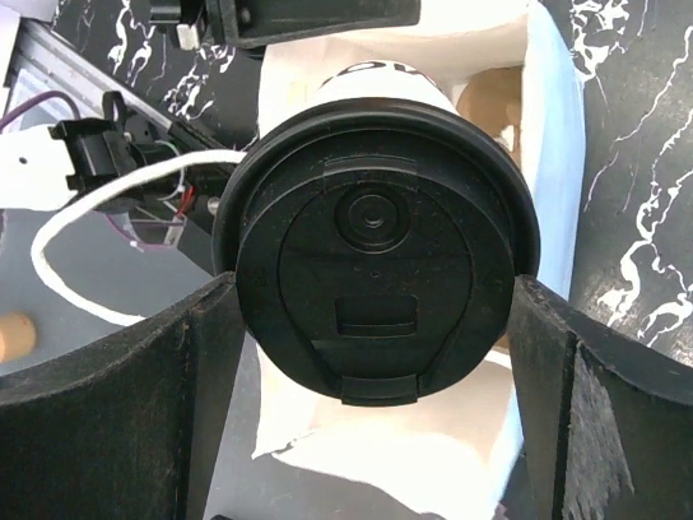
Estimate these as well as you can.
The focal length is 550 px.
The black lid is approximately 7.8 cm in width.
